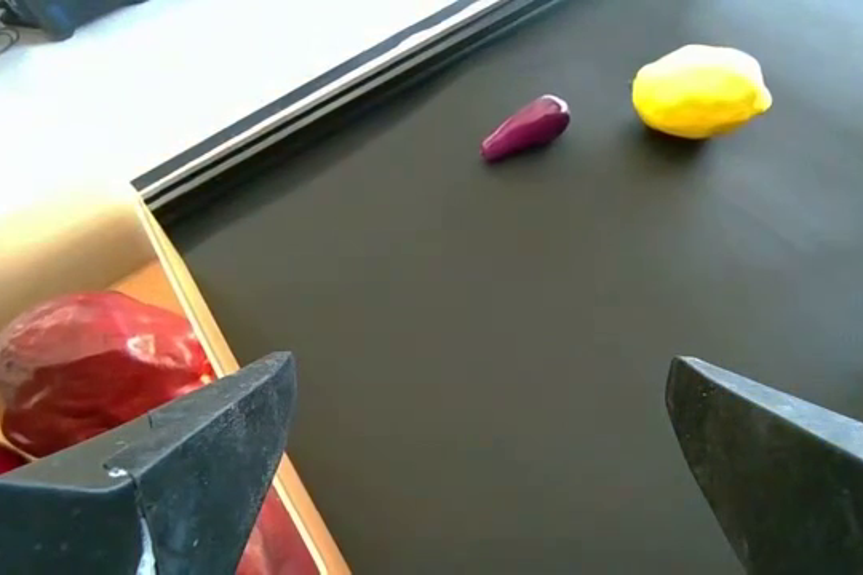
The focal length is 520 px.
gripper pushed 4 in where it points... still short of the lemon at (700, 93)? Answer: yep
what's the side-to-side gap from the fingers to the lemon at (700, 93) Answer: To line the gripper up with the lemon at (700, 93), it needs to move 0.143 m to the right.
